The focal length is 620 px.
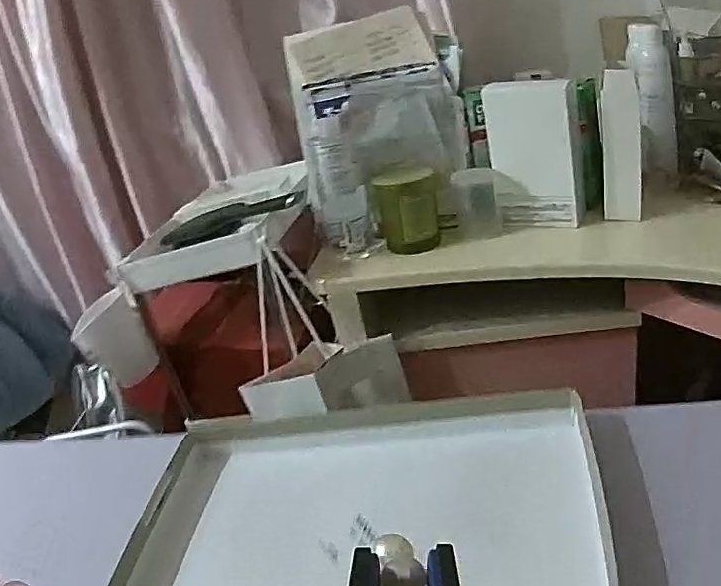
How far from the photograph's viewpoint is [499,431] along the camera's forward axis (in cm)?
41.1

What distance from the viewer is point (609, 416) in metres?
0.402

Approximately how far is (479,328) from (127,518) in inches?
19.06

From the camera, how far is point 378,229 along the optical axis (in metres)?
0.790

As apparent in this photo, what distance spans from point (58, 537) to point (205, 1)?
33.70 inches

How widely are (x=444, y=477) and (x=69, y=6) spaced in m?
1.039

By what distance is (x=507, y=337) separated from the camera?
755 millimetres

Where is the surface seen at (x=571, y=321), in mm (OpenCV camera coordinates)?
(261, 30, 733)

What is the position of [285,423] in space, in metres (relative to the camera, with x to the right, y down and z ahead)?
(-0.056, 0.096, 0.449)

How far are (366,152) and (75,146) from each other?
589mm

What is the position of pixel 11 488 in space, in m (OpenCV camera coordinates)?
(-0.342, 0.171, 0.504)

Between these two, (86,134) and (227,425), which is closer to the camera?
(227,425)

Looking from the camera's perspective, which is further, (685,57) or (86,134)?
(86,134)

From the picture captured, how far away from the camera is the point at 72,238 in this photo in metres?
1.148

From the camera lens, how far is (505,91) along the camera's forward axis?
28.08 inches

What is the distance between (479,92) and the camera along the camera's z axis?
778 millimetres

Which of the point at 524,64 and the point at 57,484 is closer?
the point at 57,484

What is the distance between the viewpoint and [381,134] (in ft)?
2.511

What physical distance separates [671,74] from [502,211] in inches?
14.17

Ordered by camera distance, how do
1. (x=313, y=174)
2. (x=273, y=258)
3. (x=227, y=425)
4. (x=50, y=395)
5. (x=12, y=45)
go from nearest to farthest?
(x=227, y=425) < (x=273, y=258) < (x=313, y=174) < (x=12, y=45) < (x=50, y=395)

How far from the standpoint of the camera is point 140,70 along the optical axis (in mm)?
1038

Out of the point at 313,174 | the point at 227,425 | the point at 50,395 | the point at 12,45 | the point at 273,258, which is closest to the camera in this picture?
the point at 227,425

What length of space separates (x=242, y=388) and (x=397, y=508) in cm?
41.4
